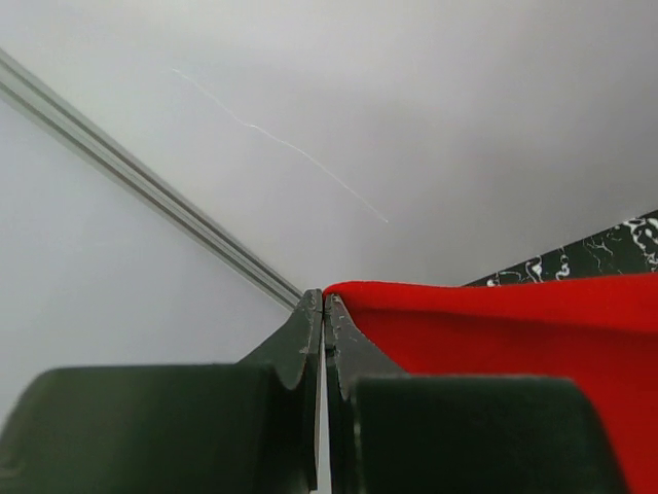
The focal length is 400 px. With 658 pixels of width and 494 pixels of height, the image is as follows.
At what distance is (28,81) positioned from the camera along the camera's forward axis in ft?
1.45

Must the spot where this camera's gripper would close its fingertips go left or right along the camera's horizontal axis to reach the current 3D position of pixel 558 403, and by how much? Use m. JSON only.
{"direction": "right", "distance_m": 0.020}

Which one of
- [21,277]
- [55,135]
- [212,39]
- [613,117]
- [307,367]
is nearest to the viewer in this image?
[307,367]

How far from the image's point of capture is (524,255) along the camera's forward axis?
0.70m

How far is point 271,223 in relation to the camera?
24.76 inches

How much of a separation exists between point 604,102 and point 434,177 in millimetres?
222

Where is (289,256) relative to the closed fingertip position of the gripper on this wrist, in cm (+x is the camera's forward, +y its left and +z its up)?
(53.8, 6.8, 0.9)

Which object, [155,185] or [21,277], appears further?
[155,185]

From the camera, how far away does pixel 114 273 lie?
475mm

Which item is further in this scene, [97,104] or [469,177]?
[469,177]

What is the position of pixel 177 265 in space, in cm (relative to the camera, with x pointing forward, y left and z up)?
(56.3, 21.5, -2.0)

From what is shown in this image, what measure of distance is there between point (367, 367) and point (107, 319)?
44.9cm

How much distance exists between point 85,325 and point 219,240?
0.793 ft

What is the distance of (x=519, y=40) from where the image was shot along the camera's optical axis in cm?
43.6

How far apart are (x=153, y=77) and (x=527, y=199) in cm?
53.7

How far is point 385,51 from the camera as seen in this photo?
0.44 metres

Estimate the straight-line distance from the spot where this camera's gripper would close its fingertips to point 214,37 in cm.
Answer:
38.9

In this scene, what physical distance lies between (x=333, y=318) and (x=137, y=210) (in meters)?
0.50

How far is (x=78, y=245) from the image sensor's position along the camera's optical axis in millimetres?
450

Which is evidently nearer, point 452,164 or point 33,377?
point 33,377

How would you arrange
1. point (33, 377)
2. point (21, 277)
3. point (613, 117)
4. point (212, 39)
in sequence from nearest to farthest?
point (33, 377) < point (21, 277) < point (212, 39) < point (613, 117)

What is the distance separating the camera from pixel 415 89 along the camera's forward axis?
474 millimetres

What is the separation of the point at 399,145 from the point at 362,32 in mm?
152

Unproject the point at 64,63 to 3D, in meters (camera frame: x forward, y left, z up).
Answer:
(0.439, 0.295, 0.207)

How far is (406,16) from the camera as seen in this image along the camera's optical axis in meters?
0.42

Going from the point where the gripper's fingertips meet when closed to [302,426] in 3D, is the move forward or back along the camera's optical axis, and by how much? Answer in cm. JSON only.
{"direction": "back", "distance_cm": 9.9}

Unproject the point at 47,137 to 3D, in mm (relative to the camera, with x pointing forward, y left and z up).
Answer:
(466, 332, 133)
